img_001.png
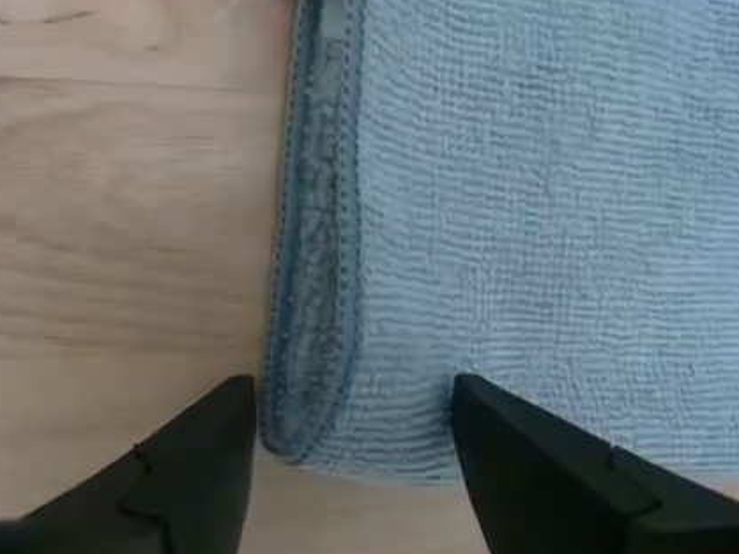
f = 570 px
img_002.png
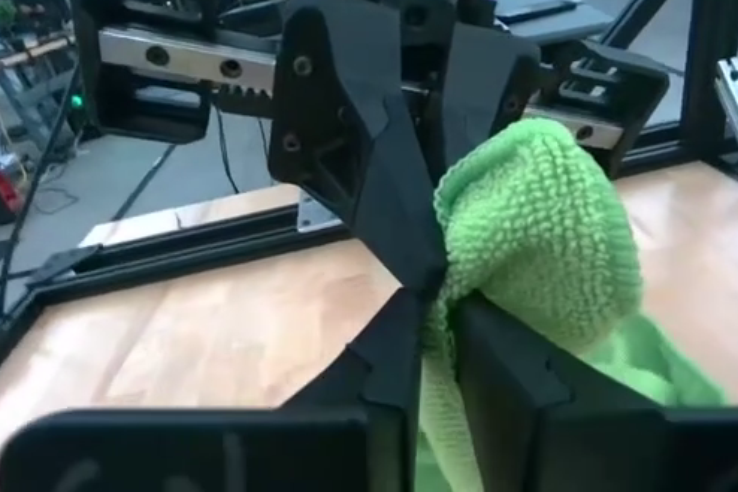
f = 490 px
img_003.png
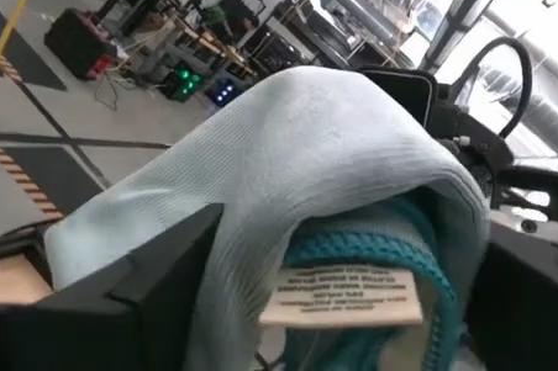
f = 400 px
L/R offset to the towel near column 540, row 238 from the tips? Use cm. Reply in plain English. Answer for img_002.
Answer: Taken left-right from the claw, the towel near column 540, row 238 is located 1.6 centimetres to the right.
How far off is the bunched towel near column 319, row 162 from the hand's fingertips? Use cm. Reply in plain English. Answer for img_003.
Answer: From the end effector fingertips to the bunched towel near column 319, row 162 it is 3.6 centimetres.
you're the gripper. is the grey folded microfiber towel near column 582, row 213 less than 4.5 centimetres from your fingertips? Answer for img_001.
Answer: no
